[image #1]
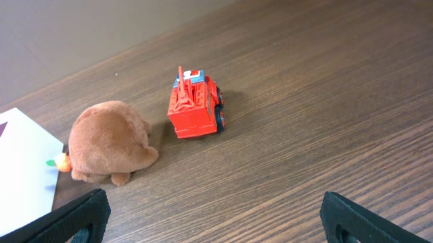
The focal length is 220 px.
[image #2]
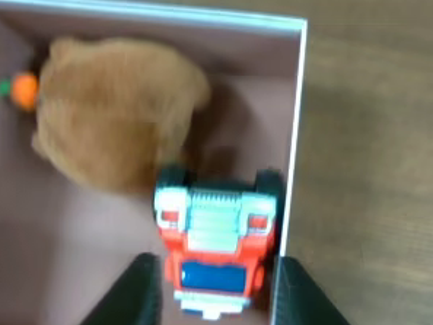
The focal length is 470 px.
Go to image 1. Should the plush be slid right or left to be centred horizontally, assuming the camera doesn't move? right
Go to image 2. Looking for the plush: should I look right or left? left
